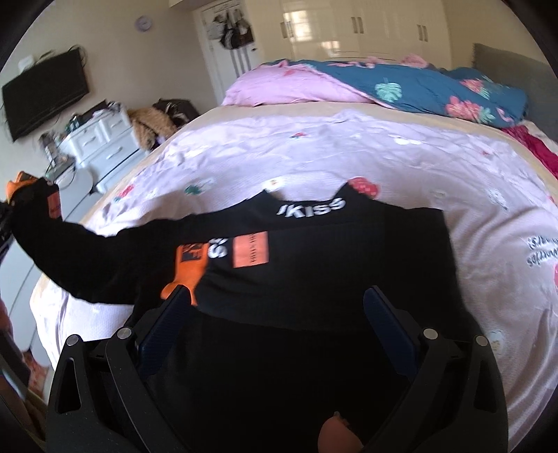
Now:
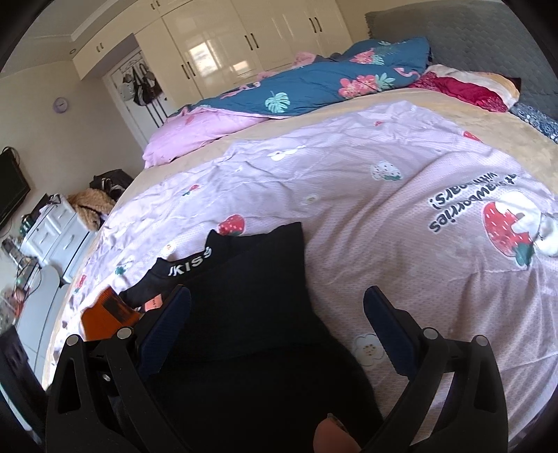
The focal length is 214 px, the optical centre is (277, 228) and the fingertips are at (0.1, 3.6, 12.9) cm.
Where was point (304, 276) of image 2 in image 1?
[453, 264]
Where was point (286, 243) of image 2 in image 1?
[428, 226]
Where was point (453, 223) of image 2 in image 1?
[538, 265]
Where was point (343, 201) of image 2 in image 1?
[471, 208]
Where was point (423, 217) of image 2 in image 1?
[523, 250]
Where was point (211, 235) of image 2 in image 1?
[345, 188]
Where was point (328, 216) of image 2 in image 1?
[462, 216]
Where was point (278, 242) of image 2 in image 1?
[419, 222]
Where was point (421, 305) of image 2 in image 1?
[523, 318]
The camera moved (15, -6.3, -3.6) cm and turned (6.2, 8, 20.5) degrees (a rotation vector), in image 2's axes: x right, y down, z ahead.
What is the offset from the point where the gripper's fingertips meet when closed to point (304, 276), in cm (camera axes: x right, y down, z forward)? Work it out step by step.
In image 1: (453, 264)
Lens distortion: too large to triangulate
Depth ≈ 24.0 cm
Right of the camera = (x - centre x) * depth / focal length = (304 - 277) * 24.0 / 214 = 3.0 cm
Down from the camera = (y - centre y) * depth / focal length = (276 - 228) * 24.0 / 214 = 5.4 cm
Offset = (right, down, depth) - fingertips = (3.0, 5.4, 24.0) - (0.1, 3.6, 12.9) = (2.9, 1.8, 11.1) cm
Is that point where the fingertips would close? no
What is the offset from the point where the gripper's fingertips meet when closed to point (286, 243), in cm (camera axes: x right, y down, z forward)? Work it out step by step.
In image 1: (428, 226)
Lens distortion: too large to triangulate
Depth ≈ 28.6 cm
Right of the camera = (x - centre x) * depth / focal length = (286 - 277) * 28.6 / 214 = 1.2 cm
Down from the camera = (y - centre y) * depth / focal length = (243 - 228) * 28.6 / 214 = 2.0 cm
Offset = (right, down, depth) - fingertips = (1.2, 2.0, 28.6) - (0.1, 3.6, 12.9) = (1.1, -1.6, 15.7) cm
Is that point where the fingertips would close? no
